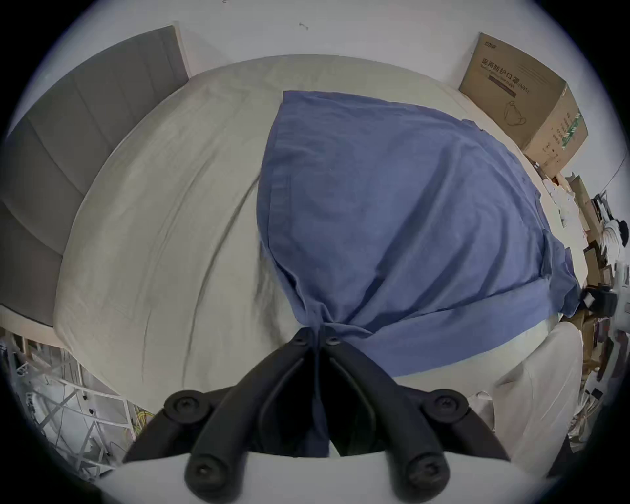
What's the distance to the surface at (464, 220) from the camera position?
The surface at (464, 220) sits about 17.3 cm away.
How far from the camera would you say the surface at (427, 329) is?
Estimated at 13.1 cm.
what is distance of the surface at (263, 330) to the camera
Roughly 13.0 cm.
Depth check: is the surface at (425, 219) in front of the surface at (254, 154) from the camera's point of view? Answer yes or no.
Yes.
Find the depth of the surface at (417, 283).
The surface at (417, 283) sits about 14.8 cm away.
